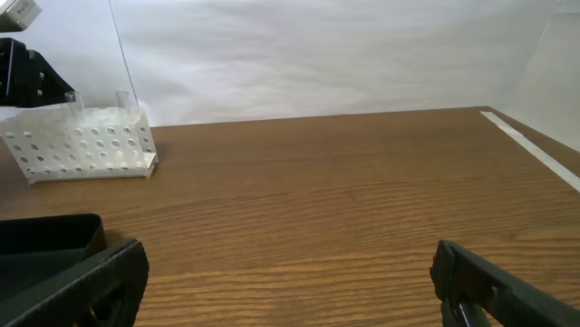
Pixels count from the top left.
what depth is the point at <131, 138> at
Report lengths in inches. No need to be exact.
17 inches
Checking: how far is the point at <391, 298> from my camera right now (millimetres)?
281 millimetres
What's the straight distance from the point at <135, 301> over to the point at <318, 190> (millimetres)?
345 millimetres
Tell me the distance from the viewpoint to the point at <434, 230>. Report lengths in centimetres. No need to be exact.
36 centimetres
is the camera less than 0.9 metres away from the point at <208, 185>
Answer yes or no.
yes
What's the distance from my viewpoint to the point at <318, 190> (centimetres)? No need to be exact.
43 centimetres
